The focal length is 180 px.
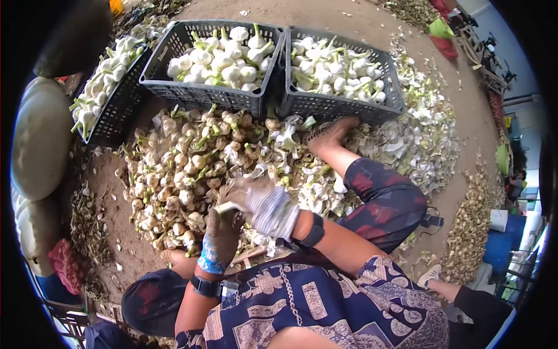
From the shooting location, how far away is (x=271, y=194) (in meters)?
0.300

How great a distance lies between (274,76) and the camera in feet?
2.088

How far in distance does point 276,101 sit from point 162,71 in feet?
1.549

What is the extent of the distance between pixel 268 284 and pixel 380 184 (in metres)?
0.357

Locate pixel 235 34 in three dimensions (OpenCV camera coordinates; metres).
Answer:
(-0.150, -0.462, 0.432)

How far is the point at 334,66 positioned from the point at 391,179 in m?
0.386

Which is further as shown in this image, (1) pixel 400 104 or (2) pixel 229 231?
(1) pixel 400 104

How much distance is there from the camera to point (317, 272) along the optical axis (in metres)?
0.285

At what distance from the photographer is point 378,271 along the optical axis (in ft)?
0.802

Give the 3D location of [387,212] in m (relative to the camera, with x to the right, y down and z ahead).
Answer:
(0.253, 0.085, 0.369)

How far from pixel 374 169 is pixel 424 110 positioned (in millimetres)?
482

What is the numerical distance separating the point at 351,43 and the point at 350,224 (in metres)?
0.635

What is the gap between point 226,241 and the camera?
30.6 cm

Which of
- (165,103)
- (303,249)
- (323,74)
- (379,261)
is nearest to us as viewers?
(379,261)

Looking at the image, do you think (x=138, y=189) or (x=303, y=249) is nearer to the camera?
(x=303, y=249)

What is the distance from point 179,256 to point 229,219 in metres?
0.425

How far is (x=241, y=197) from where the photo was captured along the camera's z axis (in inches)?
11.52

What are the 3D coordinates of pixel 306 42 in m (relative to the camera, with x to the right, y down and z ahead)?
(0.084, -0.445, 0.469)

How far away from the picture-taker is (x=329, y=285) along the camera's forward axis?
24.4 cm

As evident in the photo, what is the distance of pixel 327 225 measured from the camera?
1.035 feet

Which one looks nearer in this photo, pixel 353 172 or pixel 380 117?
pixel 353 172

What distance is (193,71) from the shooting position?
1.476 ft

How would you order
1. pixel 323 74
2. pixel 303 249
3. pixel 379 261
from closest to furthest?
pixel 379 261
pixel 303 249
pixel 323 74
